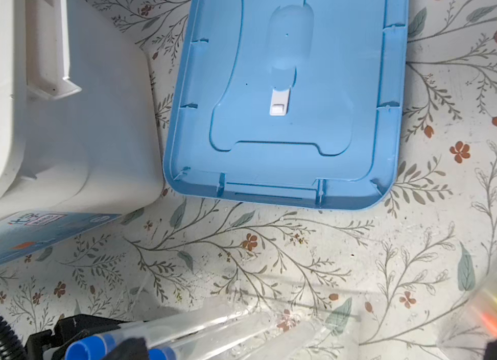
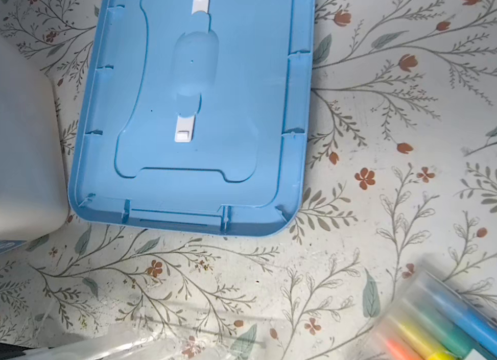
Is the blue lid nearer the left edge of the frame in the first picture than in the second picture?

no

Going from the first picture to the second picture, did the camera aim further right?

yes

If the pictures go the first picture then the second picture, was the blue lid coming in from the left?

no

